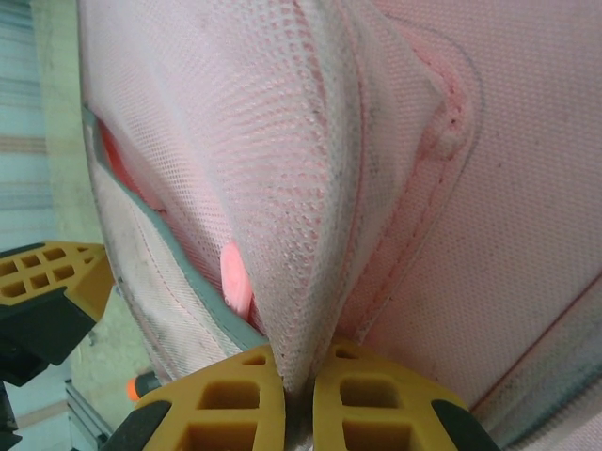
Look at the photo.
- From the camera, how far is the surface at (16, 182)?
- I'd estimate 0.65 meters.
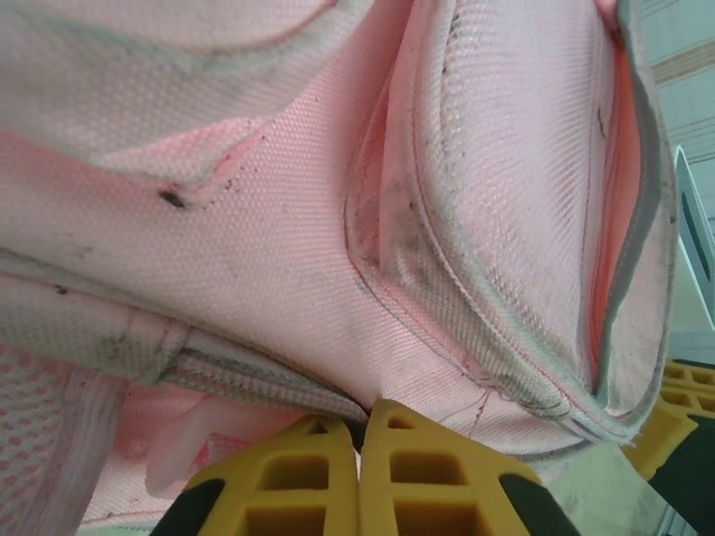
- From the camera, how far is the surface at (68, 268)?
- I'd estimate 0.06 meters.
